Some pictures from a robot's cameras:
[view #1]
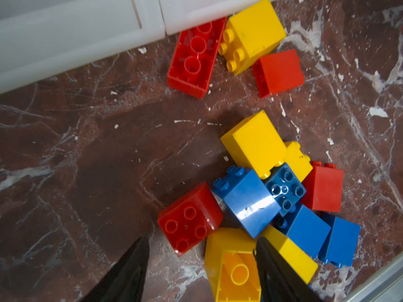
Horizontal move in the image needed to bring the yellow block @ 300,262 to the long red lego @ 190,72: left.
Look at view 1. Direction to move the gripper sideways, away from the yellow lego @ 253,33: left.
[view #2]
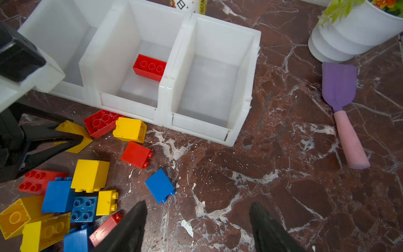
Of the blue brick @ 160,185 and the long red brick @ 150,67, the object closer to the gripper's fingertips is the blue brick.
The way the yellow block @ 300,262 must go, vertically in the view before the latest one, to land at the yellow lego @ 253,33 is up.
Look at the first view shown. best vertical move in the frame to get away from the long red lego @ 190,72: down
